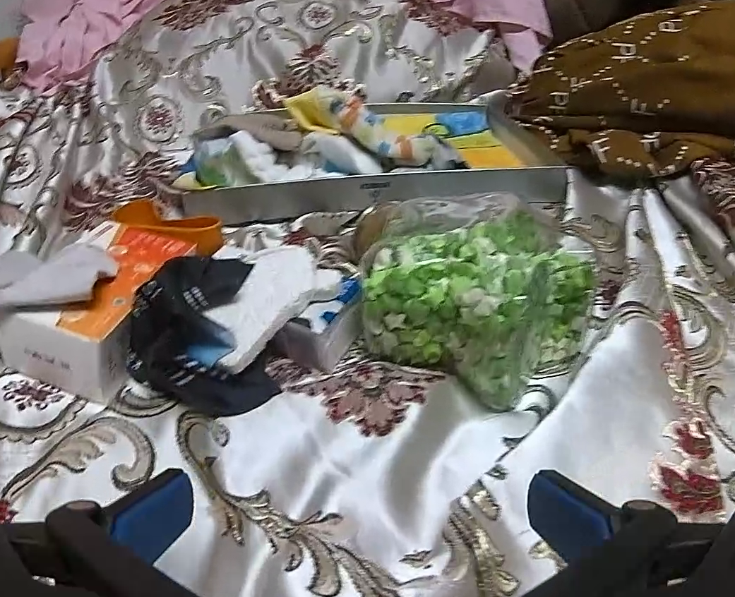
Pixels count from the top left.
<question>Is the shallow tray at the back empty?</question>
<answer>No, it holds several items.</answer>
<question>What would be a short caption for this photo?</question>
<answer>Assorted items on a patterned satin cover</answer>
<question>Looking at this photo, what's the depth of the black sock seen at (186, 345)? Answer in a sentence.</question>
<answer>The black sock seen at (186, 345) has a depth from the camera of 26.1 cm.</answer>
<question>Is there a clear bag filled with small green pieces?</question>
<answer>Yes, there is.</answer>
